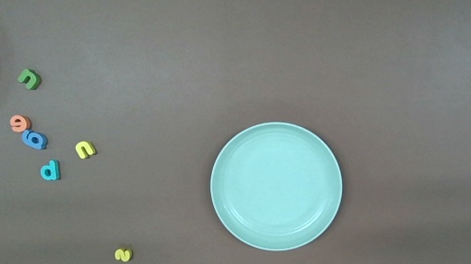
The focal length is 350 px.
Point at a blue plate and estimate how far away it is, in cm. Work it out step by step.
Location: (275, 179)
Opposite edges: (210, 186), (341, 186)
Apparent span = 341 - 210 = 131 px
True span ≈ 19.8 cm
Depth = focal length × true span / apparent span = 350 × 19.8 / 131 = 52.9 cm
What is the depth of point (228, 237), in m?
0.571
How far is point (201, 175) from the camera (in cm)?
55.2
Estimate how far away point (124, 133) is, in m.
0.542
